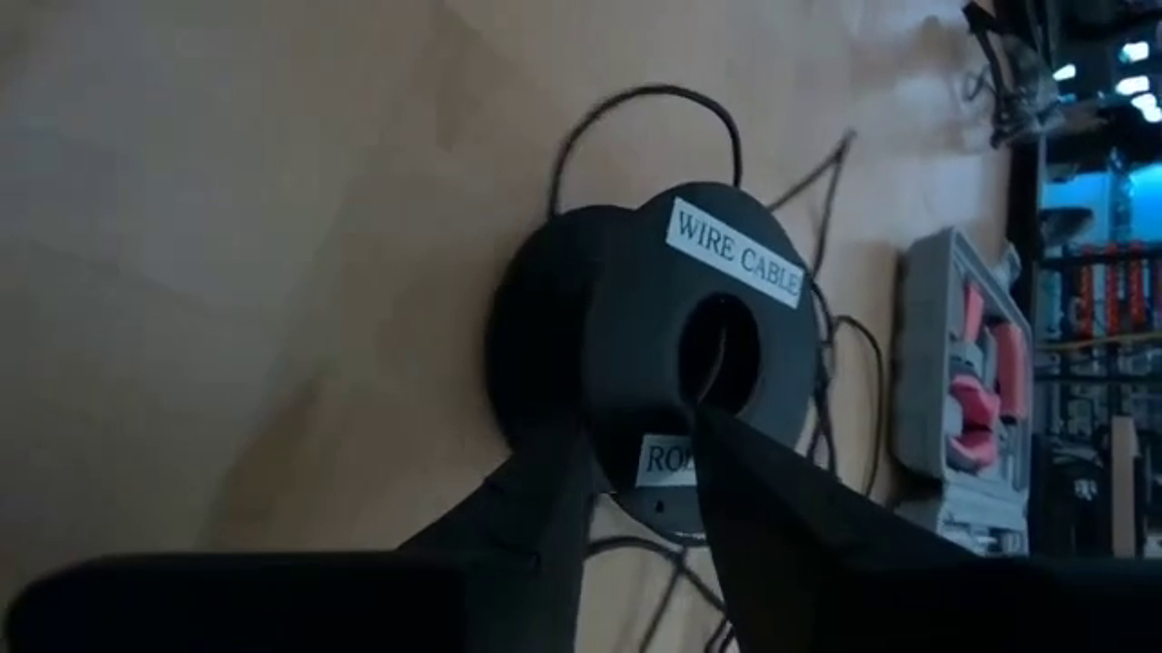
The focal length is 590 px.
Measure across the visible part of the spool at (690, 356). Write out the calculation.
Real size ≈ 7.0 cm
Opposite edges: (518, 254), (801, 422)
Size in the image = √((801 − 518)² + (422 − 254)²) = 329 px
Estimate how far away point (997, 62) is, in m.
0.395
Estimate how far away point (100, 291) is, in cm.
7.9
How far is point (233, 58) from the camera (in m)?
0.090
